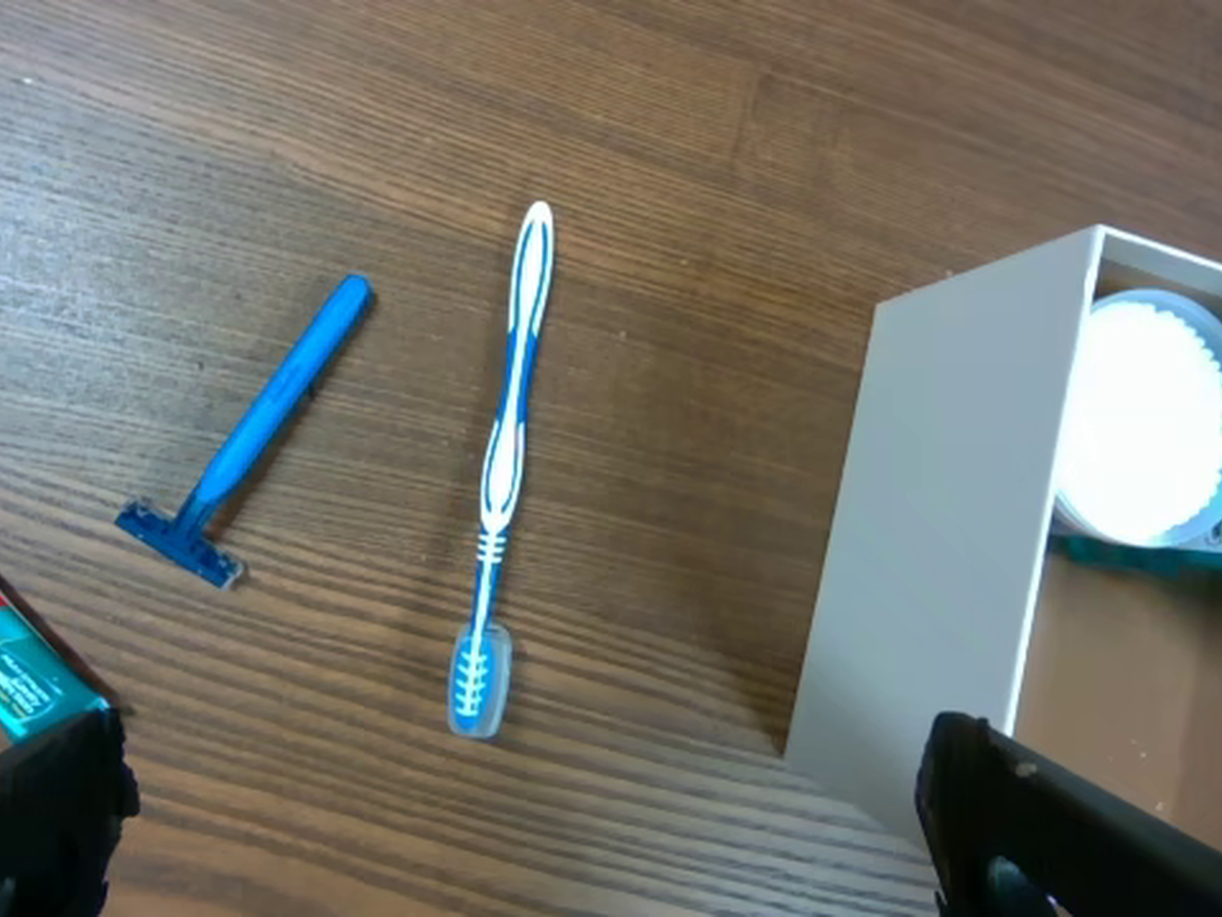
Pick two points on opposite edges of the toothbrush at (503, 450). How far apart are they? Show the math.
True span ≈ 18.5 cm
Edge pixels: (472, 738), (531, 206)
Apparent span = √((531 − 472)² + (738 − 206)²) = 535 px
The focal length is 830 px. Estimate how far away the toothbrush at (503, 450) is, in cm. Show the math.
Distance from the camera = focal length × true span ÷ apparent span = 830 × 18.5 ÷ 535 = 28.7 cm
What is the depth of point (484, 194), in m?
0.299
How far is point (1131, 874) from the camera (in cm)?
6.3
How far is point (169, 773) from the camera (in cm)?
27.4
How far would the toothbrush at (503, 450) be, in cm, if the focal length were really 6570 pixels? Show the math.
Distance from the camera = focal length × true span ÷ apparent span = 6570 × 18.5 ÷ 535 = 227.2 cm
